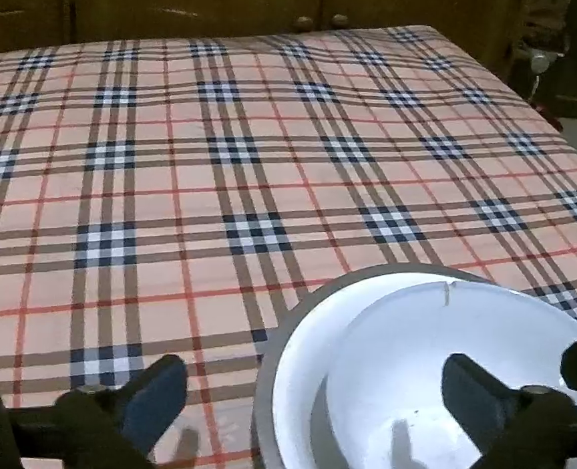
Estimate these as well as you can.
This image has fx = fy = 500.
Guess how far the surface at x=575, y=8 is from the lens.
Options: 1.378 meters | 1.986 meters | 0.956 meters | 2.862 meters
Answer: 1.378 meters
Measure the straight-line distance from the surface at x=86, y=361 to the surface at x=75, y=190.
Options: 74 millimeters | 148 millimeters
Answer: 148 millimeters
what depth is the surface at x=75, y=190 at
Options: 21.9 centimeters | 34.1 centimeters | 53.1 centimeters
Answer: 34.1 centimeters
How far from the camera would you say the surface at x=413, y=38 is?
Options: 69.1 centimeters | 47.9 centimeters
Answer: 69.1 centimeters
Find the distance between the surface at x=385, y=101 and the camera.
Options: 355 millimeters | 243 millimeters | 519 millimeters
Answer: 519 millimeters
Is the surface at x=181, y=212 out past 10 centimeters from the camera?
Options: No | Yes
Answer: Yes
